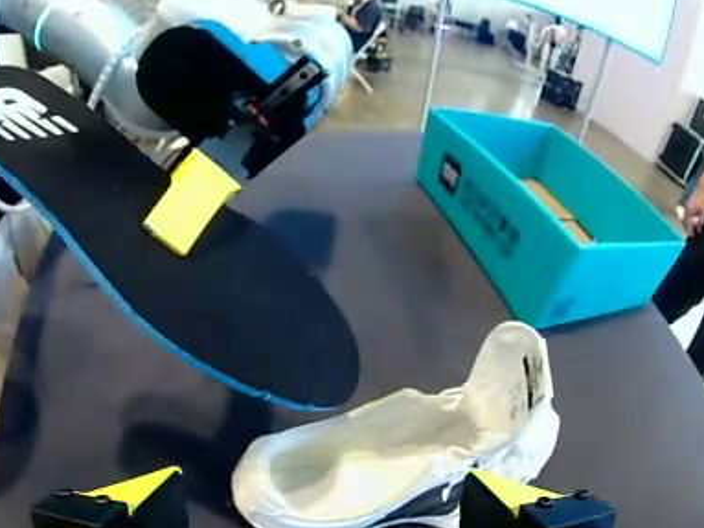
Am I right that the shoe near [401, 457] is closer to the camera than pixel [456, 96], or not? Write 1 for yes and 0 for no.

1

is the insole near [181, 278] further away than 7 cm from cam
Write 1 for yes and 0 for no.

1

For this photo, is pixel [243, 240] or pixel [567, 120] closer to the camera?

pixel [243, 240]

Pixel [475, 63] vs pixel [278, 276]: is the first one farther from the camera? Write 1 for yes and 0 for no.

1

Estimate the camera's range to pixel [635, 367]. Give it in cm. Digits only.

42.3

